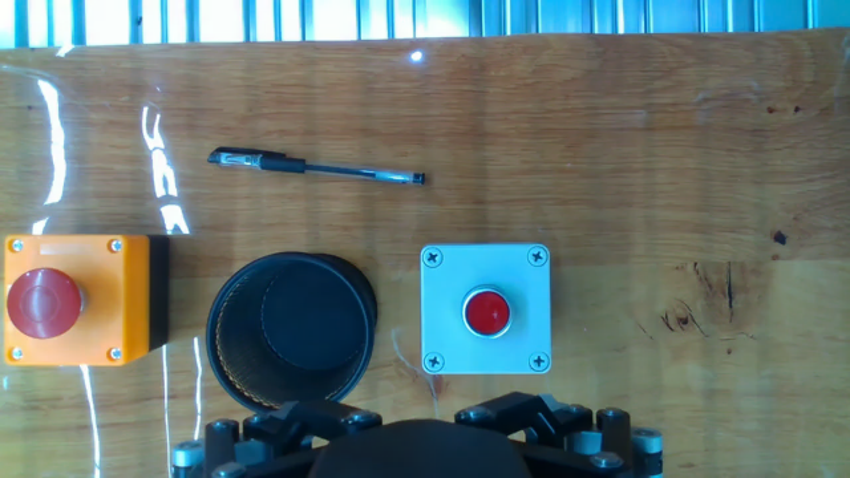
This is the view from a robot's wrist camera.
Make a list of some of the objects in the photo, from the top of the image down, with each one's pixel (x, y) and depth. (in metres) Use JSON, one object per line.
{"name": "black pen", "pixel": [259, 159], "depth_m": 0.408}
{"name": "orange emergency stop box", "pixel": [71, 299], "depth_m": 0.334}
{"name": "white box red button", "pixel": [486, 308], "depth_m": 0.329}

